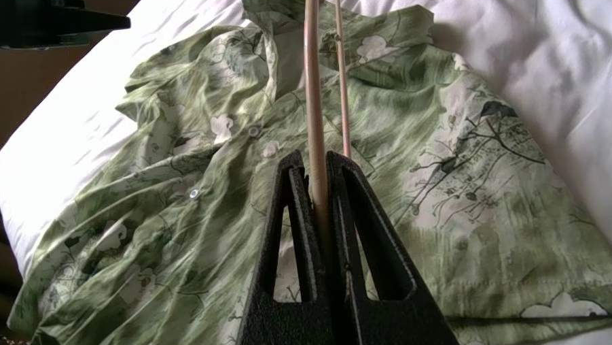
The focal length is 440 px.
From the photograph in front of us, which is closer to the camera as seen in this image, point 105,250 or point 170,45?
point 105,250

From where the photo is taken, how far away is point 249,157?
19.79 inches

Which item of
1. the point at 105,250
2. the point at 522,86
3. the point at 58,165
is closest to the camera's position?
the point at 522,86

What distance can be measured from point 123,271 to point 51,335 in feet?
0.352

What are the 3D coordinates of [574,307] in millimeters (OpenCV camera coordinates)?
(174, 87, 288)

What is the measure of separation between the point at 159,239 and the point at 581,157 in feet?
1.383

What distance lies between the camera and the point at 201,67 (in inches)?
25.07

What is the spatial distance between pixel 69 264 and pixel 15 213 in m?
0.248

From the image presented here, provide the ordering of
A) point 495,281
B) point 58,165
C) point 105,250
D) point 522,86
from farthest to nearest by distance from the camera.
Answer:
point 58,165 > point 105,250 > point 522,86 > point 495,281

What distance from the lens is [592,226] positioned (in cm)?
31.3

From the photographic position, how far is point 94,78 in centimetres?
82.0

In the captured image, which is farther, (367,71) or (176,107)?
(176,107)

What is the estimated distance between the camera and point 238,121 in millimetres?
549

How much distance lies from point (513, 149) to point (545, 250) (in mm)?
80

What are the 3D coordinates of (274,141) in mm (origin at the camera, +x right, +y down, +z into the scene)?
(-37, -36, 502)

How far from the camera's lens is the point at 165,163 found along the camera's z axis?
0.536m

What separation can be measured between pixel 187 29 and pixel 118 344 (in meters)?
0.557

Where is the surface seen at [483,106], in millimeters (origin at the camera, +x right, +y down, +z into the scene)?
(147, -55, 371)

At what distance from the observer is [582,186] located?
0.338 m

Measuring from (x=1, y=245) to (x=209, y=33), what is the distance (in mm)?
1329

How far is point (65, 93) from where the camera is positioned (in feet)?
2.723

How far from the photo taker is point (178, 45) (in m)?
0.701

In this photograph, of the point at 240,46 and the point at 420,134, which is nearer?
the point at 420,134
